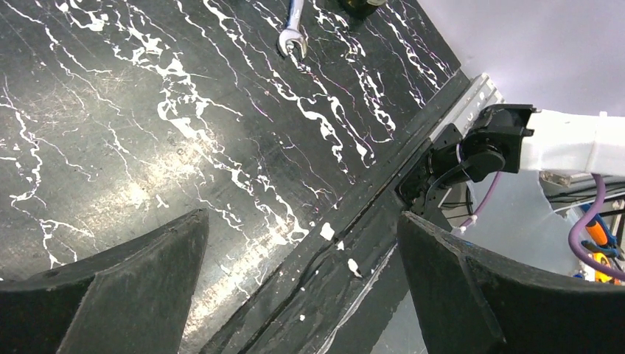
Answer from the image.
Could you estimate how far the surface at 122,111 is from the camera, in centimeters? Depth: 32 centimeters.
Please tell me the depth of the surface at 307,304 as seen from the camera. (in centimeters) That's 36 centimeters.
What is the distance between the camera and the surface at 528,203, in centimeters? Looks like 63 centimeters.
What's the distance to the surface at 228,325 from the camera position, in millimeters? Close to 317 millimeters.
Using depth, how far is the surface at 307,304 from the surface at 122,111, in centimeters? Straight line: 28 centimeters.
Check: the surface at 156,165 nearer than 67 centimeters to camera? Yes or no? yes
